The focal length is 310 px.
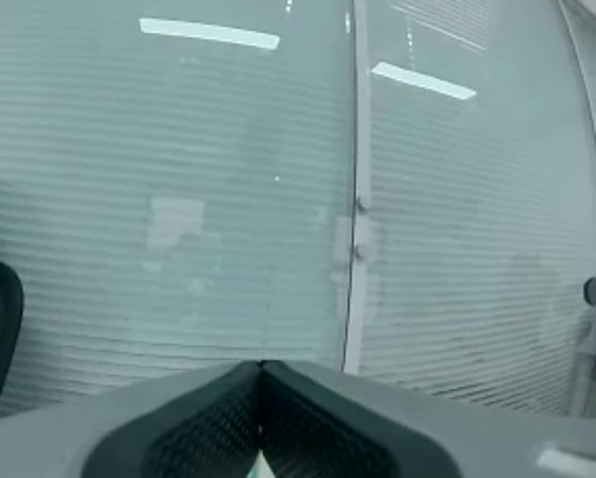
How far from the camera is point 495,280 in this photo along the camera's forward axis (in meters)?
0.740

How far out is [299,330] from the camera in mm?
590

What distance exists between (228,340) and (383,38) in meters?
0.759

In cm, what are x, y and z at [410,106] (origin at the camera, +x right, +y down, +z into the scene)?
(26.7, -30.3, 67.5)

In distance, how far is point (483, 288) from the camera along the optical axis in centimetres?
72.6

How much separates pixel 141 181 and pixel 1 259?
1.018 feet

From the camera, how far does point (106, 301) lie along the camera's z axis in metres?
0.488

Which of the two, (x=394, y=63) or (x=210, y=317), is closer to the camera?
(x=210, y=317)

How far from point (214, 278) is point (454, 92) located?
0.735m

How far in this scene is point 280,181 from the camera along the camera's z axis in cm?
58.3

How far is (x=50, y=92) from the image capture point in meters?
0.450

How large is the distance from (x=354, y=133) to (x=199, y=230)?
0.370 metres

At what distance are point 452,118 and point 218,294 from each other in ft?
2.238

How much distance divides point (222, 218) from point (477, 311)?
638mm

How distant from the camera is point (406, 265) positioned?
65.6cm

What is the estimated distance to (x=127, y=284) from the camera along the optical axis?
0.500m

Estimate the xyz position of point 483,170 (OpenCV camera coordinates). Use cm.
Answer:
(47.7, -16.7, 73.8)

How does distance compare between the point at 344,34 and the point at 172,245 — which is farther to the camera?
the point at 344,34

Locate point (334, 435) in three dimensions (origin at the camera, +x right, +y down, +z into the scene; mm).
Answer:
(9, 47, 69)

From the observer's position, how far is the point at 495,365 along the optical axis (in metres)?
0.742

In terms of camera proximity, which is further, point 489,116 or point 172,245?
point 489,116
